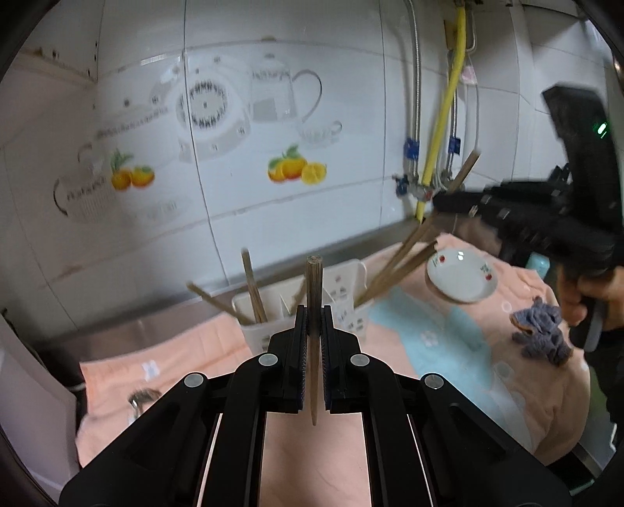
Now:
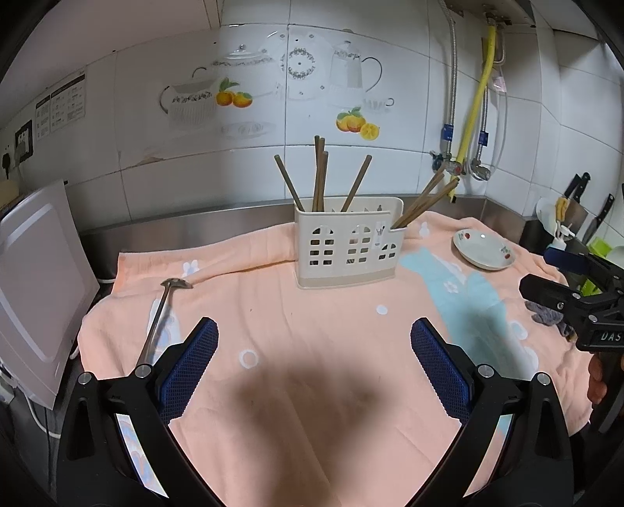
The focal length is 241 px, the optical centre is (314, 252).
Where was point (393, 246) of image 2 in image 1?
[359, 320]
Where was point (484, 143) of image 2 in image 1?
[456, 151]
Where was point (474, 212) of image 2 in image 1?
[446, 224]
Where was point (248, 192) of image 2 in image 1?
[182, 281]
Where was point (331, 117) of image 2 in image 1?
[260, 168]
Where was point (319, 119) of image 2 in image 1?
[245, 175]
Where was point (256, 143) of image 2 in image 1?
[175, 227]
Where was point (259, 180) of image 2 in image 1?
[191, 267]
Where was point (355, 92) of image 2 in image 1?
[289, 126]
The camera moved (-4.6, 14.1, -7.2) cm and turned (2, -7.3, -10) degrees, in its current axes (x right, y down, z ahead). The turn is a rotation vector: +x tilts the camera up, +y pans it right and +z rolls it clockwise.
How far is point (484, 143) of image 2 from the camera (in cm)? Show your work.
In image 1: (456, 151)
Lens distortion: too large to triangulate
Depth ≈ 47.6 cm
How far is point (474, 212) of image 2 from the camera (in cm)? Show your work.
In image 1: (446, 224)
Lens distortion: too large to triangulate
Depth ≈ 62.7 cm
